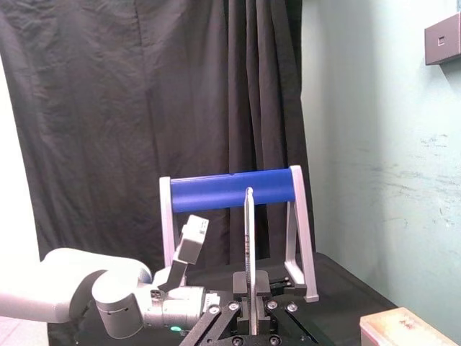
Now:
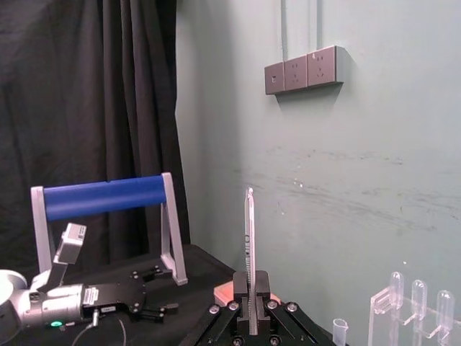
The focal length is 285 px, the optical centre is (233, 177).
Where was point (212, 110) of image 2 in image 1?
[344, 99]
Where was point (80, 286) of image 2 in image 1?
[201, 289]
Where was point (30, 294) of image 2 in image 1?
[151, 291]
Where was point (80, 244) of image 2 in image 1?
[201, 240]
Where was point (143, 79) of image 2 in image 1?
[268, 68]
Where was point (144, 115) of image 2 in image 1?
[268, 107]
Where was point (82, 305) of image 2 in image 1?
[202, 313]
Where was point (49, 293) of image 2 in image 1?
[169, 293]
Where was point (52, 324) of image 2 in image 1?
[171, 328]
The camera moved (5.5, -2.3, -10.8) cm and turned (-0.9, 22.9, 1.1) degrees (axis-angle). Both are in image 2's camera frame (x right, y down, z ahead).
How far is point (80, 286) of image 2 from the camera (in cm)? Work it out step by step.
Same point in image 1: (201, 289)
Lens distortion: small
With the camera's turn undone = (201, 289) rotated by (0.9, -22.9, -1.1) degrees = (76, 301)
Disparity in y = 301 - 286 = 15 px
Pixels from centre = 301 - 177 = 124 px
Depth = (focal length · move down - pixels from centre · move ahead) / disparity = (285 · (-2.3) - 124 · (-10.8)) / 15 = (-655.5 - (-1339.2)) / 15 = 683.7 / 15 = 45.6 cm
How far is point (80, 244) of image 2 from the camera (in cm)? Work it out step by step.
Same point in image 1: (201, 240)
Lens distortion: small
With the camera's turn undone = (201, 240) rotated by (0.9, -22.9, -1.1) degrees = (75, 246)
Disparity in x = 75 - 80 = -5 px, too small to triangulate
Estimated depth ≈ 38.5 cm
